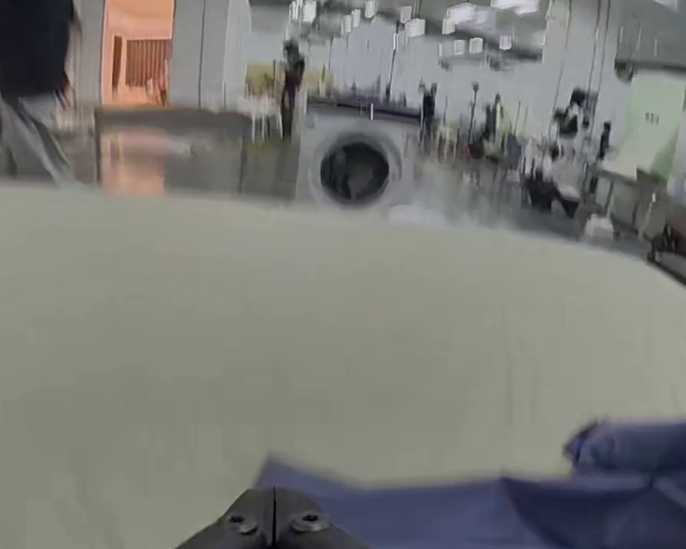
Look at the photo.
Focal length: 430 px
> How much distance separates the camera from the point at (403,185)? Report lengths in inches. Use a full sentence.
From the viewpoint of this photo, the point at (403,185) is 87.0 in away.
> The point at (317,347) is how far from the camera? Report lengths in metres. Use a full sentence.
Along the camera's viewing axis, the point at (317,347) is 0.475 m out.
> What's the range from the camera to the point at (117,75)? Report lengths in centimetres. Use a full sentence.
Looking through the camera, the point at (117,75) is about 580.7 cm away.
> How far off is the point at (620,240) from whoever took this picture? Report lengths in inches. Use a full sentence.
From the lens, the point at (620,240) is about 176.6 in away.
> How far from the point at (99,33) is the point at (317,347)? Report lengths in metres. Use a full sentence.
The real-world distance between the point at (317,347) and the point at (99,33) is approximately 7.280 m.
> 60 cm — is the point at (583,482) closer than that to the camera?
Yes.
